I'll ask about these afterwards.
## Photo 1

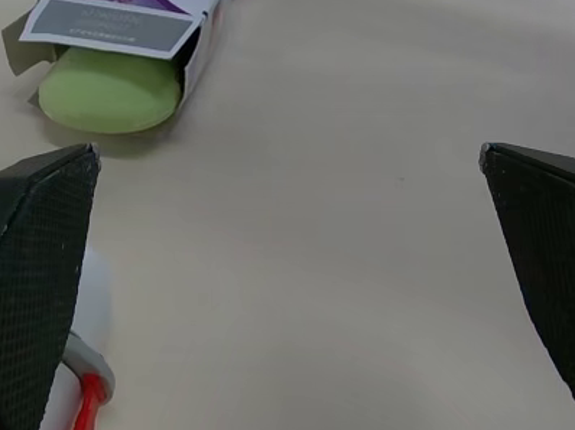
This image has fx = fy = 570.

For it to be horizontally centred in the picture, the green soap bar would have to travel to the right.
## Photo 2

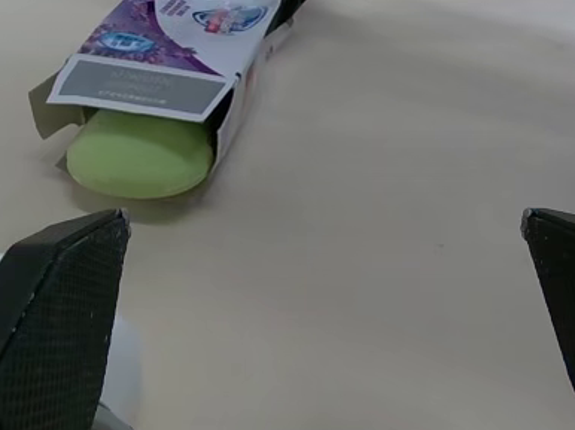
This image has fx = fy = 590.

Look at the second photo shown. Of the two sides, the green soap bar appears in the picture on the left.
